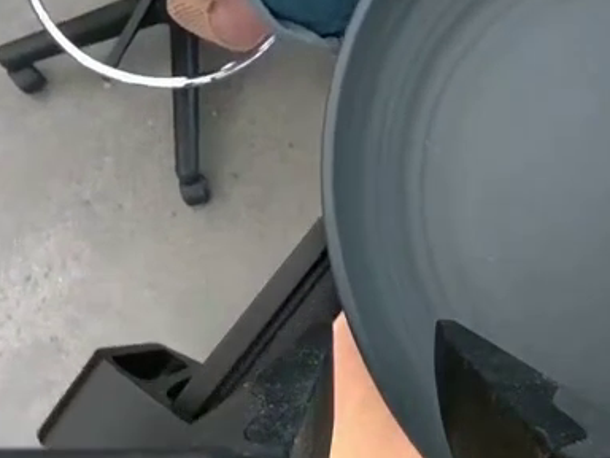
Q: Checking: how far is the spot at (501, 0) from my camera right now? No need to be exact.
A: about 14 cm
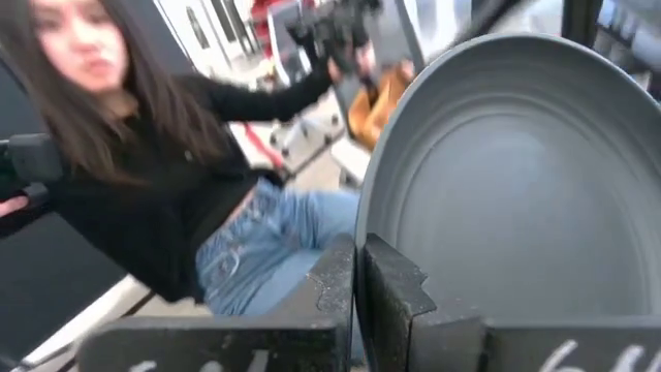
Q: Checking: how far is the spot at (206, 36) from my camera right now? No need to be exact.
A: about 245 cm
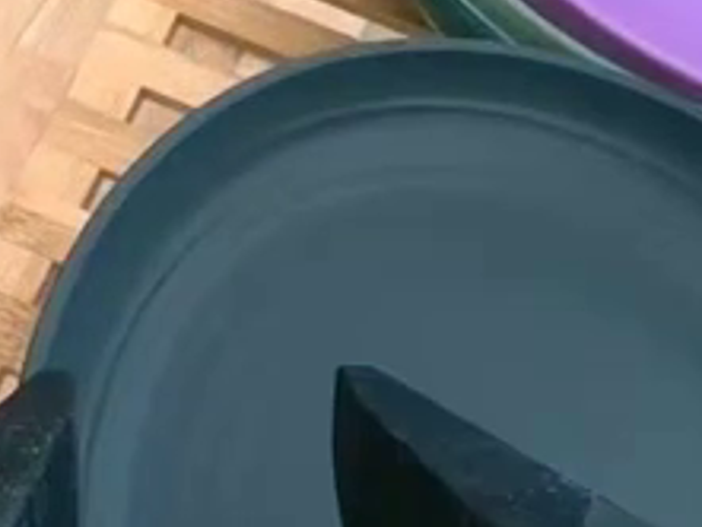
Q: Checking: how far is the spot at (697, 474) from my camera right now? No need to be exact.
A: about 21 cm
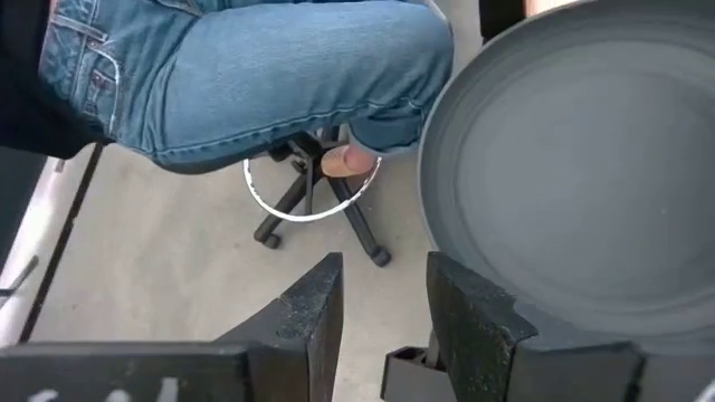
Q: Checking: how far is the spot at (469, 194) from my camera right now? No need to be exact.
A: about 21 cm
